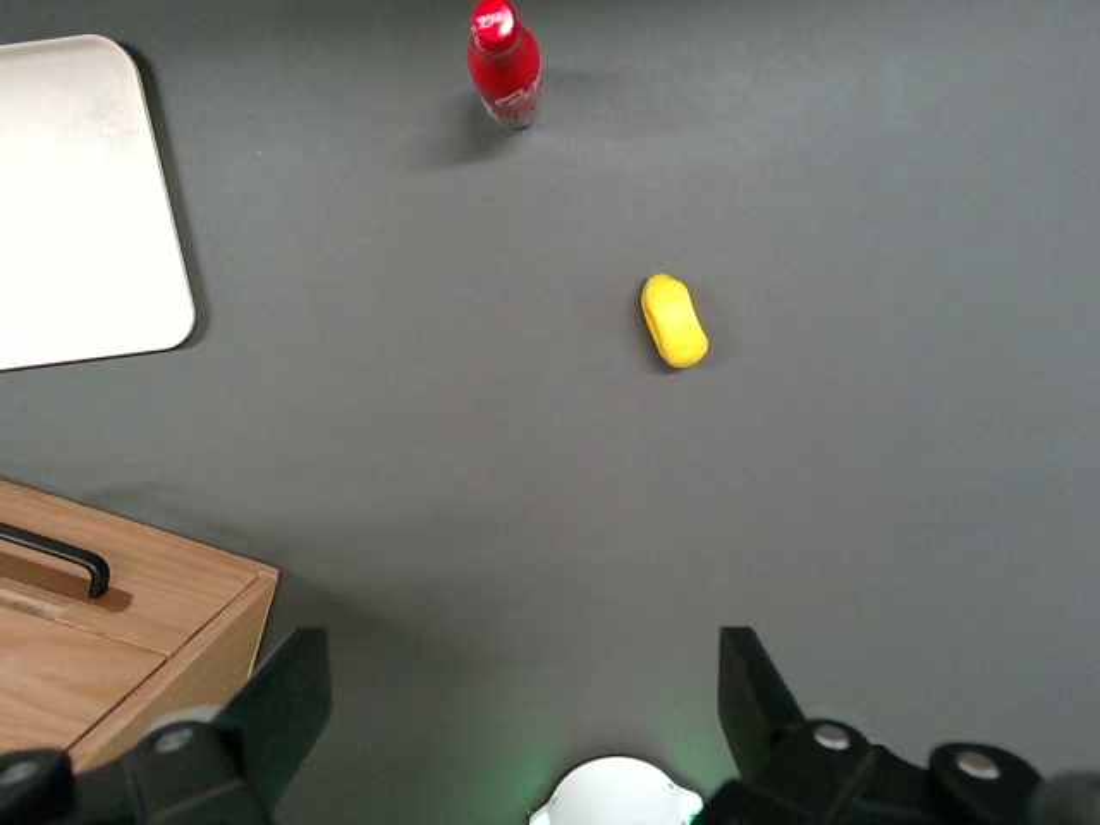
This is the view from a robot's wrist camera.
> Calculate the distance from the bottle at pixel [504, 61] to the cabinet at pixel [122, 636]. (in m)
Roughly 0.504 m in a straight line.
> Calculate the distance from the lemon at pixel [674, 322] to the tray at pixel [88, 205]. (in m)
Roughly 0.522 m in a straight line.
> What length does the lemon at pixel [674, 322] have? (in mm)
I'd guess 85 mm.
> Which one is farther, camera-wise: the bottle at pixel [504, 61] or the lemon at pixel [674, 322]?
I'd go with the lemon.
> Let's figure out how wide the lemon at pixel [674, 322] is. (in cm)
Close to 4.3 cm.
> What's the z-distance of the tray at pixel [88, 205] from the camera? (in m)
The tray at pixel [88, 205] sits about 0.576 m away.
